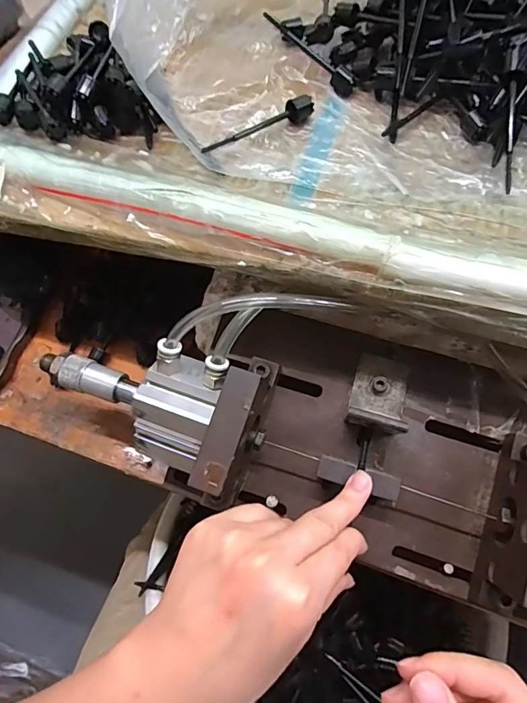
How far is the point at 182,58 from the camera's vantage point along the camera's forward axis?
35.1 centimetres

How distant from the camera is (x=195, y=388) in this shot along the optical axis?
0.270 m

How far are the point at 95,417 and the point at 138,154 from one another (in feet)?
0.662

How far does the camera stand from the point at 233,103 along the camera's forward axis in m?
0.326

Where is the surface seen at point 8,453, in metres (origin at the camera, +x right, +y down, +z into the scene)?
(-0.599, 0.239, 1.050)

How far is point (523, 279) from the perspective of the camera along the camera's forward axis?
229 millimetres

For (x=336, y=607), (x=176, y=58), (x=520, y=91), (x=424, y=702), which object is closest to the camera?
(x=424, y=702)

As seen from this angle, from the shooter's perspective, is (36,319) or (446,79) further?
(36,319)

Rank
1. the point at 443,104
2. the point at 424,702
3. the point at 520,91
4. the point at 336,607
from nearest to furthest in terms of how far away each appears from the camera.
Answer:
1. the point at 424,702
2. the point at 520,91
3. the point at 443,104
4. the point at 336,607

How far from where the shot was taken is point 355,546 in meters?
0.240

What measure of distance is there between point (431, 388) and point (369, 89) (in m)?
0.224

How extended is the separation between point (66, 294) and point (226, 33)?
0.861 ft

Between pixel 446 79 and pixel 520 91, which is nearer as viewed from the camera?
pixel 520 91

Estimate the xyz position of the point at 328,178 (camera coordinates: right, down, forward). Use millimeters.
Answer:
(42, -112, 290)

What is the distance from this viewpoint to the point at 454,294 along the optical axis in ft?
0.780

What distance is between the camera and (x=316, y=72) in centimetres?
33.5

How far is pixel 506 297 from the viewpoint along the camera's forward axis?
0.761ft

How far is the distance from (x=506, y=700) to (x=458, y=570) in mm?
91

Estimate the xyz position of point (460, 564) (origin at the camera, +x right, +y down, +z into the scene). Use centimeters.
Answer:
(12.5, 13.5, 28.4)

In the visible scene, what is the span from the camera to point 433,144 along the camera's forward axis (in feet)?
0.992

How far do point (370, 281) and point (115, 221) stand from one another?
0.159m

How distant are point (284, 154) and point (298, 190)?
0.112 ft

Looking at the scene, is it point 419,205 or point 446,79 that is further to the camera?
point 446,79
